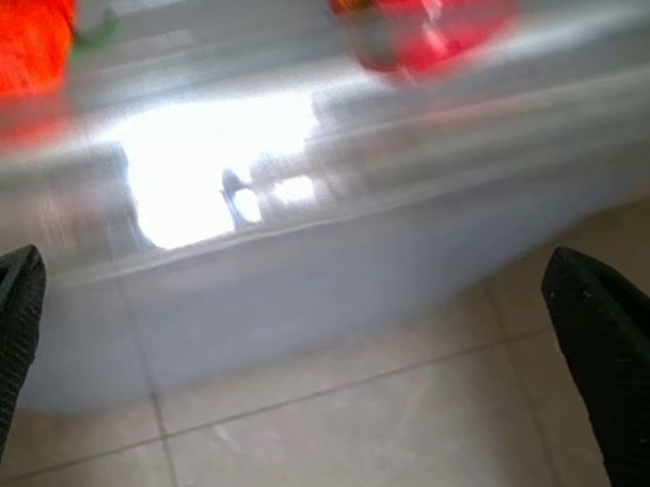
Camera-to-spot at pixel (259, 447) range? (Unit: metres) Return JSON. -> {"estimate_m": 1.133}
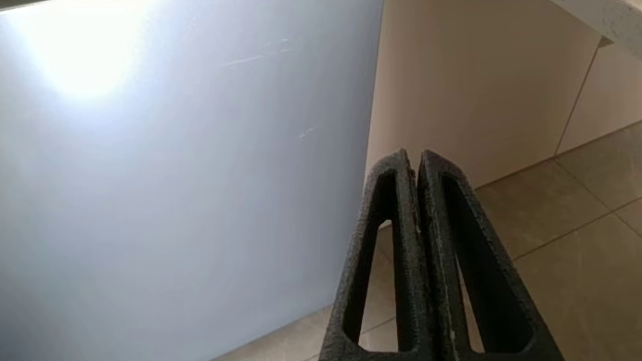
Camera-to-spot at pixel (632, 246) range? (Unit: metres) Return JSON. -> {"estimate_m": 1.460}
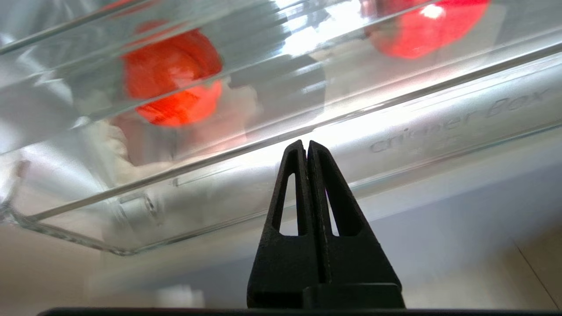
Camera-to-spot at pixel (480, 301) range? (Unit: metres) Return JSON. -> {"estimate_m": 0.834}
